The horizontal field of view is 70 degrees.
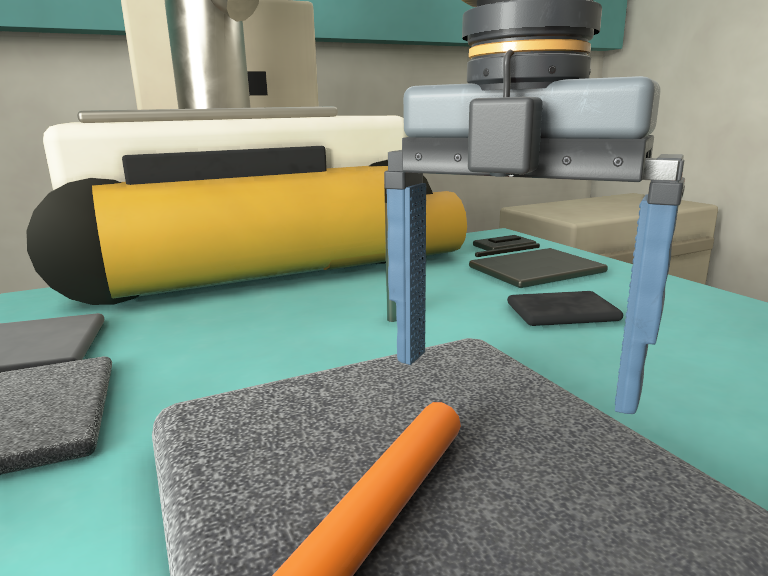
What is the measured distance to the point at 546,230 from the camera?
235.3 cm

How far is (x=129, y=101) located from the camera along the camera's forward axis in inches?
86.59

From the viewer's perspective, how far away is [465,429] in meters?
0.560

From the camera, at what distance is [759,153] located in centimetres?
247.0

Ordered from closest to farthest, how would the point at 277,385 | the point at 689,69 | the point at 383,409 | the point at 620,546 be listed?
the point at 620,546 → the point at 383,409 → the point at 277,385 → the point at 689,69

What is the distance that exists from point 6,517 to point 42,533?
0.054m

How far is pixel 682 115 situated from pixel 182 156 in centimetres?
261.6

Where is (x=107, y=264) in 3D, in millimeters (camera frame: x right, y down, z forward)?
(-519, -44, 1028)

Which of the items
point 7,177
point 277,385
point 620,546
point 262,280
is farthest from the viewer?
point 7,177

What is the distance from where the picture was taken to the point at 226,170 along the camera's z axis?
1.152 meters

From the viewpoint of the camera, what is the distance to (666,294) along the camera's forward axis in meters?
1.126

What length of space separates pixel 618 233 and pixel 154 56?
1.867 m

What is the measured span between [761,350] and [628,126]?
2.600 feet

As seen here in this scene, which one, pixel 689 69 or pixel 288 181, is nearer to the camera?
pixel 288 181

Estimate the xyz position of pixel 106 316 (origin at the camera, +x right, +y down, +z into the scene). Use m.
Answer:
(-0.543, 0.056, 1.071)

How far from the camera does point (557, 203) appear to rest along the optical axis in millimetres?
2696

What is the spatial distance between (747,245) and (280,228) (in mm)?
2403

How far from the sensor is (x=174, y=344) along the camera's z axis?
3.061 ft

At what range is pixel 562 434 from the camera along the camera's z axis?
54.7 centimetres

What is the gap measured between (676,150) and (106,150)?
2749 mm

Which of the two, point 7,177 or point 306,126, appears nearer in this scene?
point 306,126

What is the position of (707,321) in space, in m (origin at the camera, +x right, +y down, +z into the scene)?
(0.580, 0.060, 0.982)

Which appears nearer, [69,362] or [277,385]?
[277,385]
